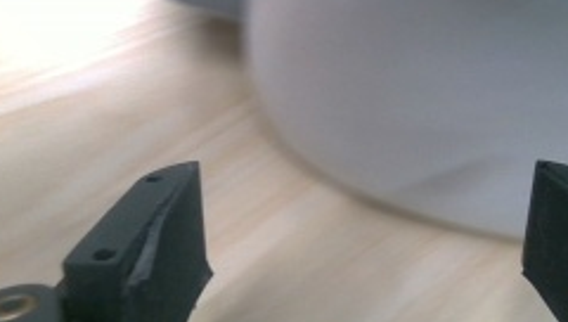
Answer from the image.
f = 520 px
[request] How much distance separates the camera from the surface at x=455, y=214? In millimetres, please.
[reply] approx. 157 millimeters
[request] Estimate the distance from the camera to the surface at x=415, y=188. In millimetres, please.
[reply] approx. 160 millimeters
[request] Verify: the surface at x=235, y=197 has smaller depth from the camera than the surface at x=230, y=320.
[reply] no
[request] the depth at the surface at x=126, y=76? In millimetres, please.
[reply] approx. 171 millimeters
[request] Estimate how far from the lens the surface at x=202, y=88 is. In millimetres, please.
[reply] approx. 173 millimeters
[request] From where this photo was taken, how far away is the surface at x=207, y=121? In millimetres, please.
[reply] approx. 165 millimeters
